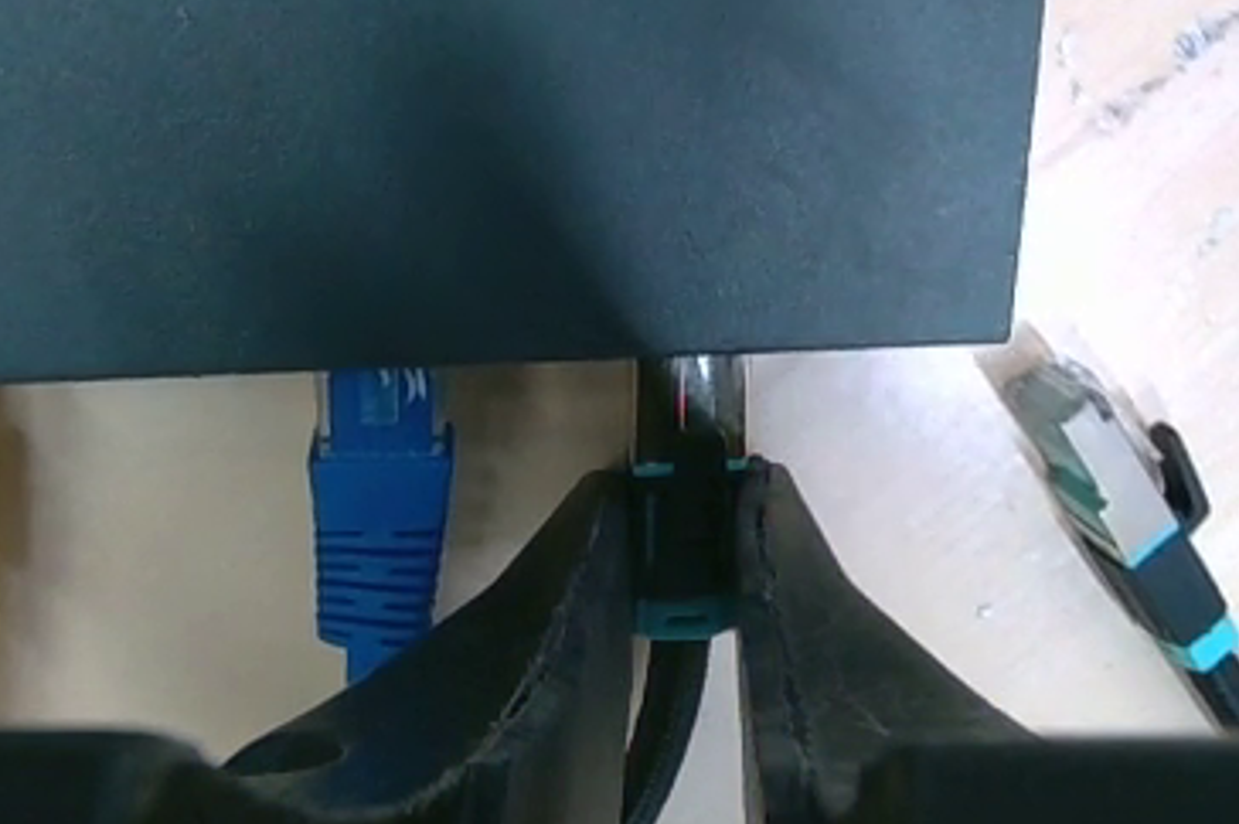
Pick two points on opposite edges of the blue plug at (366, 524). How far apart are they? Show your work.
True span: about 1.2 cm
Opposite edges: (314, 524), (444, 524)
Span in pixels = 444 - 314 = 130 px
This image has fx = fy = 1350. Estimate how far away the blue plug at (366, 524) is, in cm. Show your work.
Distance = focal length * true span / span in pixels = 1350 * 1.2 / 130 = 12.5 cm
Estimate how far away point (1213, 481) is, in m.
0.167
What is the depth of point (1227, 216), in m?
0.156
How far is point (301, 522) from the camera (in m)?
0.142
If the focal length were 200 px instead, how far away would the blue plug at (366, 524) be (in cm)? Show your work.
Distance = focal length * true span / span in pixels = 200 * 1.2 / 130 = 1.8 cm
